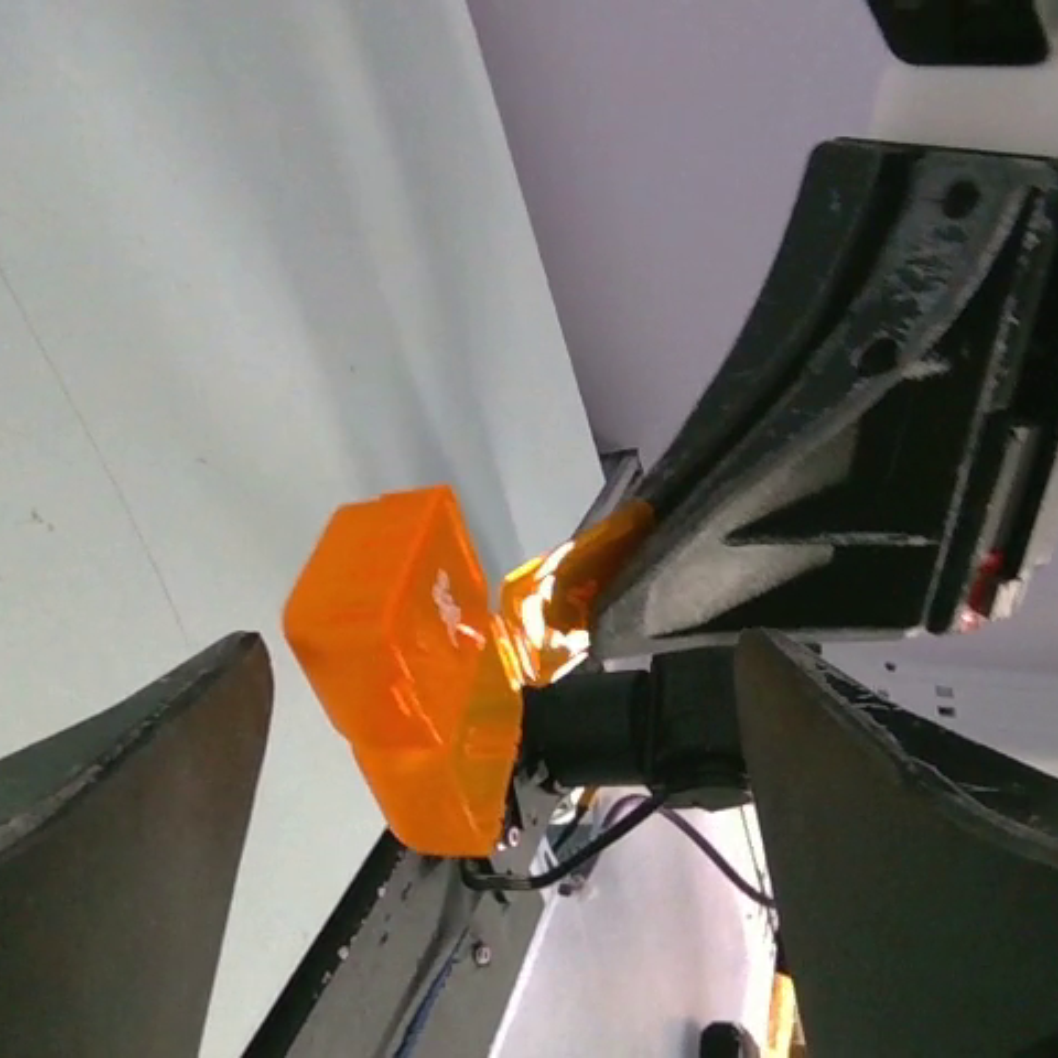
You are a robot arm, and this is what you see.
Work out how far the orange container at pixel (391, 633) is from the camera's viewpoint.
a. 2 inches b. 5 inches c. 3 inches
=> b. 5 inches
